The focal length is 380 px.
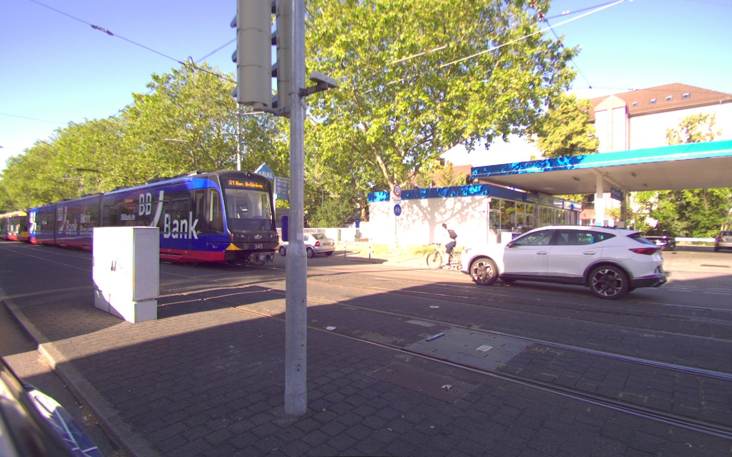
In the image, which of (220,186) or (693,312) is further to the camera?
(220,186)

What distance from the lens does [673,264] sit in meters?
7.06

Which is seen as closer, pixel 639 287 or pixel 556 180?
pixel 639 287

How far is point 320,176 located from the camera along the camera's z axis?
5545 cm

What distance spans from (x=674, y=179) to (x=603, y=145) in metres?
29.3

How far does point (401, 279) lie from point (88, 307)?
7.17 metres

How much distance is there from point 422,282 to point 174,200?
975cm

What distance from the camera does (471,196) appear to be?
24.3 meters

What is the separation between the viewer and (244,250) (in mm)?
11802

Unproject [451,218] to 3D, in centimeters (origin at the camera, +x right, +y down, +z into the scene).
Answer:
(603, -54, 2522)

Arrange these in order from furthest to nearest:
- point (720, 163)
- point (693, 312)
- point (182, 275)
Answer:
point (720, 163), point (182, 275), point (693, 312)

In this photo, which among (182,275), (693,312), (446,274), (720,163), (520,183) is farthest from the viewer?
(520,183)

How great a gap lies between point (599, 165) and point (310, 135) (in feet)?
68.8

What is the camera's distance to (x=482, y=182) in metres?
25.5

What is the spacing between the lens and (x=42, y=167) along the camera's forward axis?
68157 mm

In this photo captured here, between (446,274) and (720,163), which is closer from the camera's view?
(446,274)

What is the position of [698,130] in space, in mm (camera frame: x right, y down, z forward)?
(37834, -10505, 42528)

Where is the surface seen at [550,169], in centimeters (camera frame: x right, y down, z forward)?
(1051, -311, 2106)

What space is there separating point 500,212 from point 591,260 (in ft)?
58.9

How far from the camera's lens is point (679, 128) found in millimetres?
49440

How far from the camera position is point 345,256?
69.0ft

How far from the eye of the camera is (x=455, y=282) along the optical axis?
10196 millimetres

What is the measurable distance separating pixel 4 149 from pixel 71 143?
34152mm
